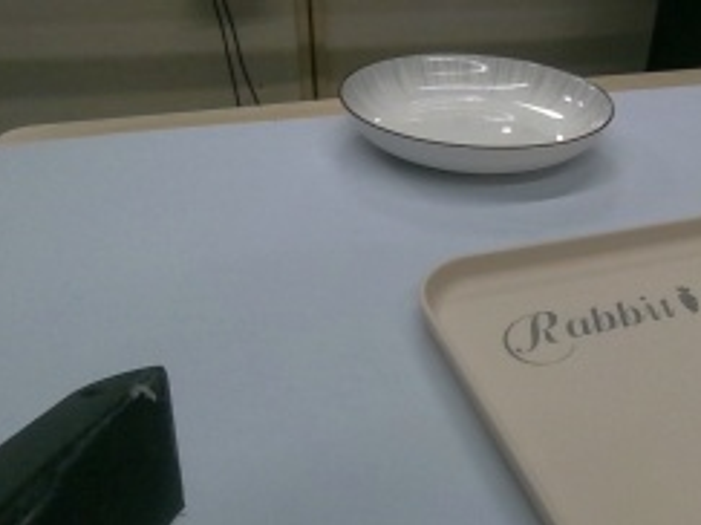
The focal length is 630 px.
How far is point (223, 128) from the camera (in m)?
0.428
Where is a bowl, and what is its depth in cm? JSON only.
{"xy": [468, 113], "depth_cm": 45.2}
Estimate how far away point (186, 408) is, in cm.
22.6
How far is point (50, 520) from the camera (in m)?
0.061
